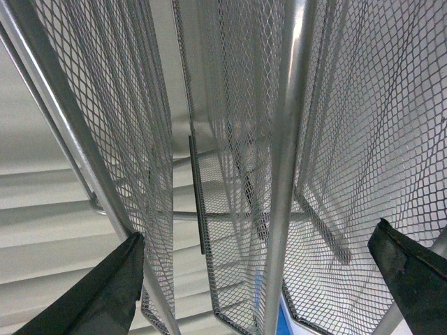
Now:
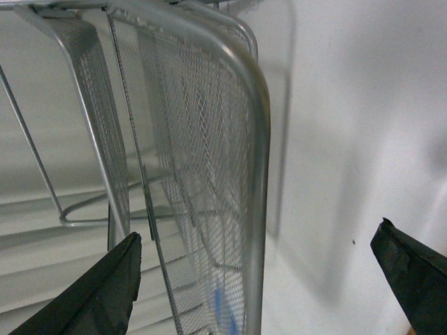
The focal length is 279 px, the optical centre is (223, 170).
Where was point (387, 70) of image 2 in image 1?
out of view
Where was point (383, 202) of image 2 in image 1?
out of view
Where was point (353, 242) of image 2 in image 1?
out of view
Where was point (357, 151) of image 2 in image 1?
out of view
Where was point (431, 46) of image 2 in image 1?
out of view
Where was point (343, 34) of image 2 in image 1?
out of view
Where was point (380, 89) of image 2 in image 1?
out of view
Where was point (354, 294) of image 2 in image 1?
out of view
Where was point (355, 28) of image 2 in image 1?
out of view
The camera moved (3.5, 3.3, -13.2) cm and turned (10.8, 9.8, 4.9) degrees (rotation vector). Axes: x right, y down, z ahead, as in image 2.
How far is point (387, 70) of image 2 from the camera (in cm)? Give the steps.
Match in image 1: out of view, so can't triangulate
Estimated depth ≈ 14.5 cm
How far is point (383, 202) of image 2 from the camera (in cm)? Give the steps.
Match in image 1: out of view, so can't triangulate
Estimated depth ≈ 16.4 cm
